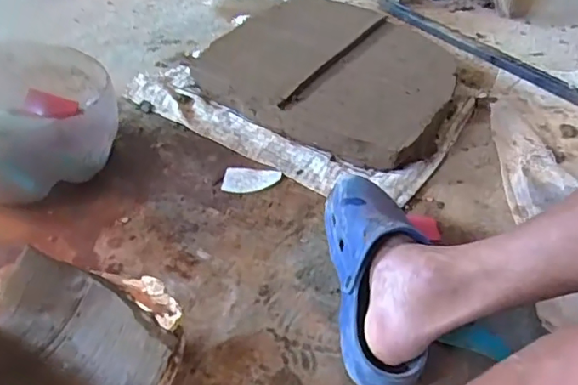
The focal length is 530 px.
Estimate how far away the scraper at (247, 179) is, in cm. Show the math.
Edges: (223, 177), (280, 180)
True span ≈ 8.5 cm
Apparent span = √((280 - 223)² + (180 - 177)²) = 57 px
Depth = focal length · true span / apparent span = 530 · 8.5 / 57 = 79.0 cm
